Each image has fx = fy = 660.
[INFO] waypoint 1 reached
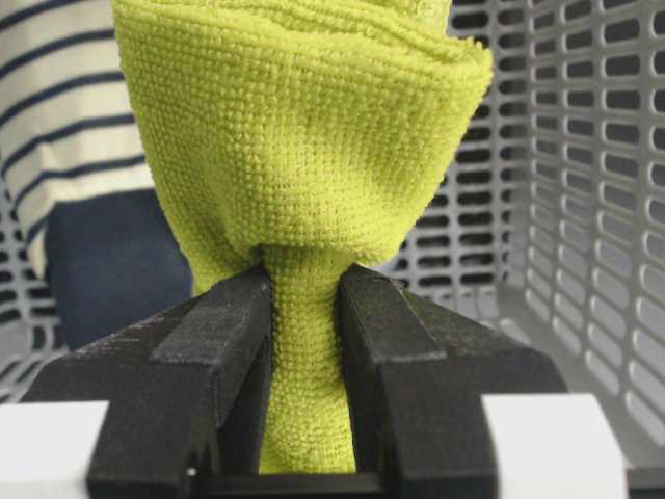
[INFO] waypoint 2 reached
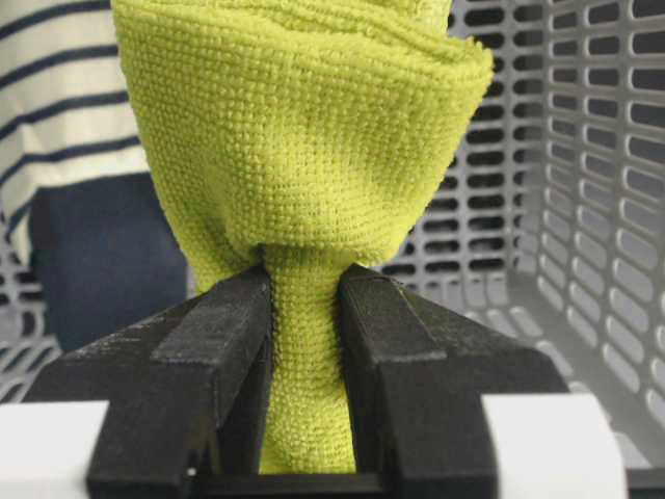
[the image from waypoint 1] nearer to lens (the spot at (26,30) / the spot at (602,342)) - the spot at (26,30)
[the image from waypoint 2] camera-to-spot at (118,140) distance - 27.7 cm
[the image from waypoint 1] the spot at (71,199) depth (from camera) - 30.1 cm
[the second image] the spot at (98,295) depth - 32.2 cm
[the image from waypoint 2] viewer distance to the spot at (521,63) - 38.8 cm
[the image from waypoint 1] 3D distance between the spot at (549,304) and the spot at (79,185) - 27.2 cm
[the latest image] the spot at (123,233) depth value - 31.7 cm
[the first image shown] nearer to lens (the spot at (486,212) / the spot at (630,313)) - the spot at (630,313)
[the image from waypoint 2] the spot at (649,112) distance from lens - 39.1 cm
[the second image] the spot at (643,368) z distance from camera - 30.2 cm
